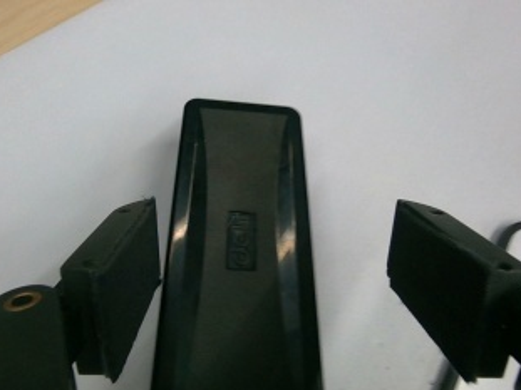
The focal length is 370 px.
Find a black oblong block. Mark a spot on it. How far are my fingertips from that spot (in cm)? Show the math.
Where the fingertips would meet: pixel (274, 225), depth: about 11.4 cm
Black oblong block: pixel (245, 251), depth: about 12.2 cm
Ahead = object depth - fingertip depth = 12.2 - 11.4 = 0.8 cm
Right of the fingertips: about -0.9 cm
Down from the fingertips: about 1.0 cm
Straight-line distance = sqrt(ahead^2 + right^2 + down^2) = sqrt(0.8^2 + (-0.9)^2 + 1.0^2) = 1.6 cm
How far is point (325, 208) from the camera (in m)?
0.169
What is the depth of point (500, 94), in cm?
22.6
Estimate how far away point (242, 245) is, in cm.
12.3
